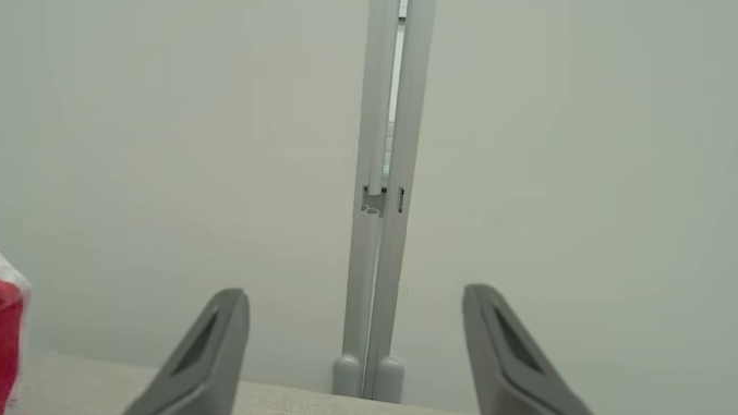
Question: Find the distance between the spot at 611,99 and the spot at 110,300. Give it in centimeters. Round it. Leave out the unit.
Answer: 72

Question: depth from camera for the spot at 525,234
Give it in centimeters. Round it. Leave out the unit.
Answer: 70

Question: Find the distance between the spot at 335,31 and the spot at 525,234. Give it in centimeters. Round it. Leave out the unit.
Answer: 35

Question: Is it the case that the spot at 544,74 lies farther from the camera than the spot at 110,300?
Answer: No

